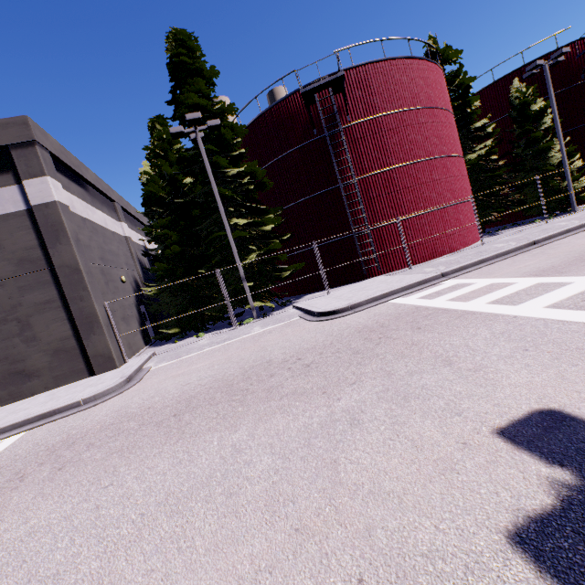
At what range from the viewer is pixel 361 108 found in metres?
17.3

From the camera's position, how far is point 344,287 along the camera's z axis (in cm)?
1677

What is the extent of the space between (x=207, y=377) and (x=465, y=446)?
22.3 feet

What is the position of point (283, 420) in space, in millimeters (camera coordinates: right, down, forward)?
(-142, 2099, 4781)

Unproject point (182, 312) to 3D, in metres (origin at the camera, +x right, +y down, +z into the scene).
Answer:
(-6.71, 1.20, 17.83)

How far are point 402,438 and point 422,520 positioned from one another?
1.10 meters

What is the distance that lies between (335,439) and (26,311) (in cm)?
1432

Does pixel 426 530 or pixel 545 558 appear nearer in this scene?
pixel 545 558

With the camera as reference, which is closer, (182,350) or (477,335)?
(477,335)

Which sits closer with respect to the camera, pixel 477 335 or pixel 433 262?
pixel 477 335

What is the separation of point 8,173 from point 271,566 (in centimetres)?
1642

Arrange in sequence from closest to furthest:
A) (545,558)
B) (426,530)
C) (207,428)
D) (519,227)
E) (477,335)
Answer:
1. (545,558)
2. (426,530)
3. (207,428)
4. (477,335)
5. (519,227)

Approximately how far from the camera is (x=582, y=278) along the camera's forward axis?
23.6 feet

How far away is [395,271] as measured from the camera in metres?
17.9

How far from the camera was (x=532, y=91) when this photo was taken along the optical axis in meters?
21.7

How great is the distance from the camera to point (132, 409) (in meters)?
7.58

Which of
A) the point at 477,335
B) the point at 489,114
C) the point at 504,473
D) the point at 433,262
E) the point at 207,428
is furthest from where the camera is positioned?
the point at 489,114

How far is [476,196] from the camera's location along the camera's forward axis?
2450cm

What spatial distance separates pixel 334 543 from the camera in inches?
99.4

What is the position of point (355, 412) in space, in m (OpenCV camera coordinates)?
(0.94, 1.81, 4.40)

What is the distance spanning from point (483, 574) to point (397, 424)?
1.84 metres

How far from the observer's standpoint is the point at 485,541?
2193 millimetres

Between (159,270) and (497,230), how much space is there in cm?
2487
